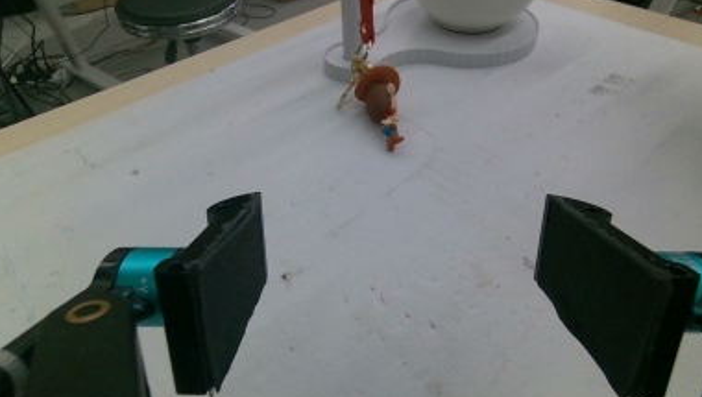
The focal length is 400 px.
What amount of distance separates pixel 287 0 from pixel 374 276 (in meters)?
2.260

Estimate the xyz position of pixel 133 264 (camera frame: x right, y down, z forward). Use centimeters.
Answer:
(-4.3, 1.3, 8.0)

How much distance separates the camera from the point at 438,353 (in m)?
0.203

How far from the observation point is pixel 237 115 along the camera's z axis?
13.71 inches

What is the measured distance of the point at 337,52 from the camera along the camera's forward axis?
1.302 ft

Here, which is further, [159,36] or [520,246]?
[159,36]

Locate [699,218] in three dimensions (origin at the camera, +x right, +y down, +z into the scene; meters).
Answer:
(0.232, 0.014, 0.258)

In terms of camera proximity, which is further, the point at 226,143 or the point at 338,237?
the point at 226,143

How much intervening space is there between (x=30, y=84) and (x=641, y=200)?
1979mm

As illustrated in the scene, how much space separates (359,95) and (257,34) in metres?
0.237

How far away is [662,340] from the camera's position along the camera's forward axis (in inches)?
2.54

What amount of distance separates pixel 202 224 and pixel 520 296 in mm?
202

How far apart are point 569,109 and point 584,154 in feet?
0.197

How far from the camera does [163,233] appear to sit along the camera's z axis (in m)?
0.262

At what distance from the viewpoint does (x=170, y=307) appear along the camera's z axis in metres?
0.070

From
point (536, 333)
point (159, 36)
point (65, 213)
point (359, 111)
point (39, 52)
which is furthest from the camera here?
point (39, 52)

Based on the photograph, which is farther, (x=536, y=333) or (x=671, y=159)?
(x=671, y=159)

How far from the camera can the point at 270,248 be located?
0.252m

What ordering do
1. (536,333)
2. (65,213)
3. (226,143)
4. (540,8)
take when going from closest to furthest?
(536,333)
(65,213)
(226,143)
(540,8)

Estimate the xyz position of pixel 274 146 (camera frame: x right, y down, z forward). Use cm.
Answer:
(-6.0, -4.1, 31.9)

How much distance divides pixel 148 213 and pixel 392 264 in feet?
0.552

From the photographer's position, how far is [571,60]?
0.401 m

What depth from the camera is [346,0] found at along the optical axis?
1.139 feet
